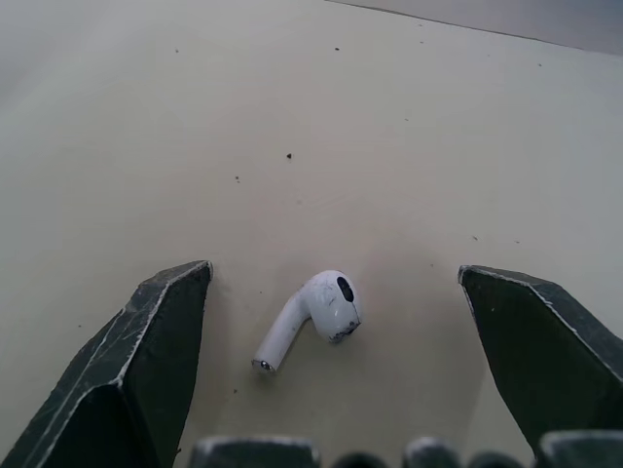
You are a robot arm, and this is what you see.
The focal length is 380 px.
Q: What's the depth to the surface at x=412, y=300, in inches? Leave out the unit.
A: 4.1
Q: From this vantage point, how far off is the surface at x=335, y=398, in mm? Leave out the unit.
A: 94
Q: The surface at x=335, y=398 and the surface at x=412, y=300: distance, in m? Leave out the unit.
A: 0.033
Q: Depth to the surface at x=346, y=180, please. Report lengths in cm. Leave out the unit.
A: 12.8
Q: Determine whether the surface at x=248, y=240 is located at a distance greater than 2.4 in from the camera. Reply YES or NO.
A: YES
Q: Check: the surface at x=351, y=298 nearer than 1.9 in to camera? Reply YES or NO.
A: NO
